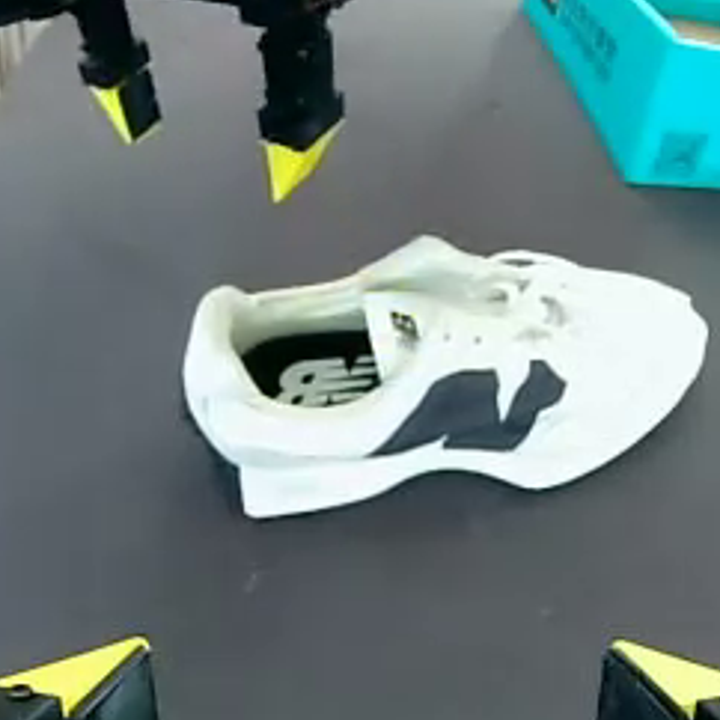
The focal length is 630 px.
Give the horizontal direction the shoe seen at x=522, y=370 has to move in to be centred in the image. left
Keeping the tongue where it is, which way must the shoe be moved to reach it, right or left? left
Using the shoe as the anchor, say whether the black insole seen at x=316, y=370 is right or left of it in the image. left
